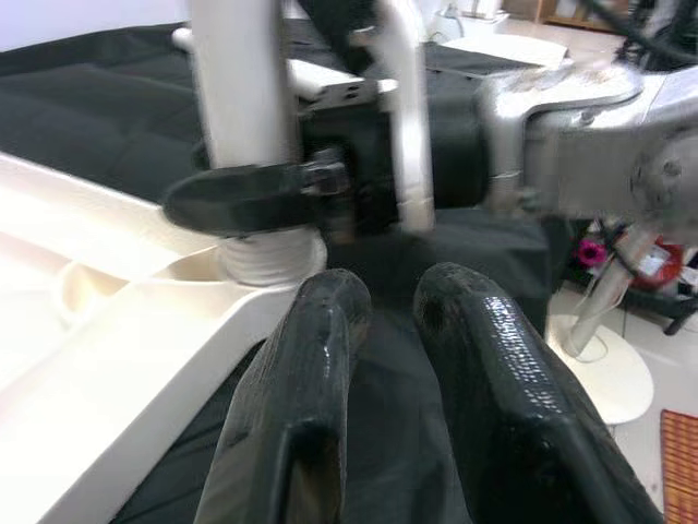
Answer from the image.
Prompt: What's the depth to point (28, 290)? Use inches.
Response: Approximately 8.5 inches

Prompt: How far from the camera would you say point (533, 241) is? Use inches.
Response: Approximately 11.0 inches

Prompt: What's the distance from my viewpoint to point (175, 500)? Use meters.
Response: Approximately 0.157 meters

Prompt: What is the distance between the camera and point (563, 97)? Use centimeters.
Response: Approximately 15.8 centimeters

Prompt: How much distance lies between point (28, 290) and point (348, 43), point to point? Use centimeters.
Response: Approximately 19.2 centimeters

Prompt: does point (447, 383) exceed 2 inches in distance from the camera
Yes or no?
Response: Yes

